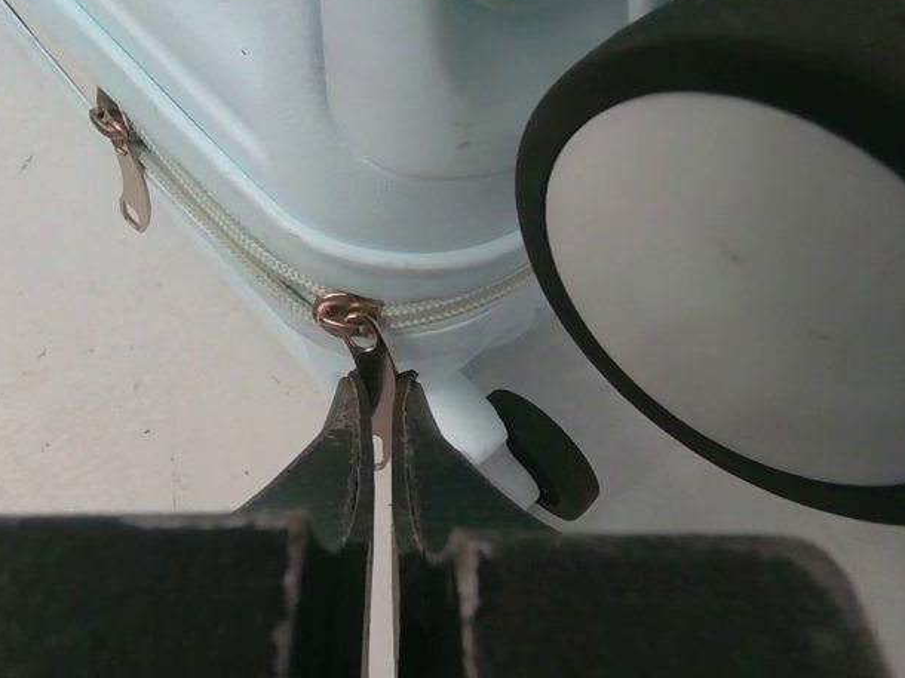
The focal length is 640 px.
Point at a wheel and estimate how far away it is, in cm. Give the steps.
Position in the image: (543, 448)
Endpoints: (513, 394), (581, 514)
Size in pixels = √((581 - 513)² + (514 - 394)²) = 138 px
Real size ≈ 4.9 cm
Distance = focal length · real size / size in pixels = 640 · 4.9 / 138 = 22.7 cm
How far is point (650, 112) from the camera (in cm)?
5.7
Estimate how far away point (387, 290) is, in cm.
13.0
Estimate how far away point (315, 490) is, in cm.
8.4
